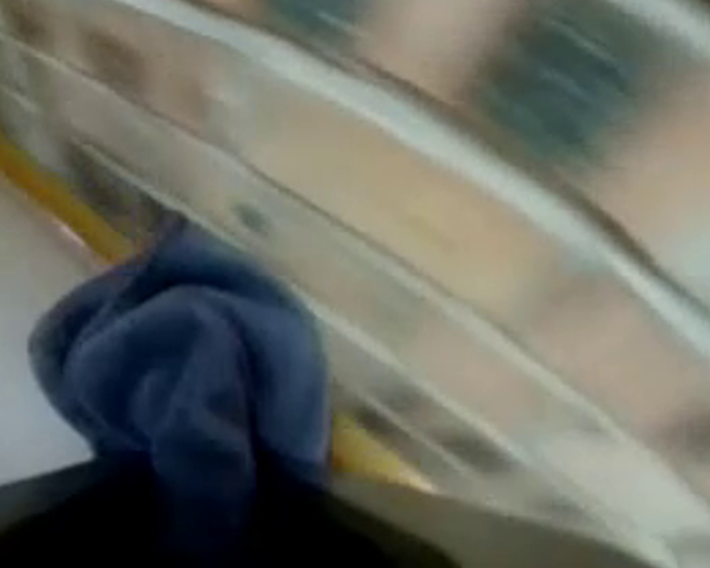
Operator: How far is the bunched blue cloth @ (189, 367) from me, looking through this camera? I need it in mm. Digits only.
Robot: 96
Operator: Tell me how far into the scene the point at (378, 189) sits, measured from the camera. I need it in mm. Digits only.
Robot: 127
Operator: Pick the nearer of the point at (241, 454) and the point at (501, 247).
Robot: point at (241, 454)
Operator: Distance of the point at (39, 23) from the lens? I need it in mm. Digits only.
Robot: 135
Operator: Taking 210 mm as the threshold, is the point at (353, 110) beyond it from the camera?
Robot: No
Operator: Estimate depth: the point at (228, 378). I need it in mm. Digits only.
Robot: 98
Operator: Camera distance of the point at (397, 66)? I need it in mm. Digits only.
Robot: 96
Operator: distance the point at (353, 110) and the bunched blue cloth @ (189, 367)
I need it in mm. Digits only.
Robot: 81
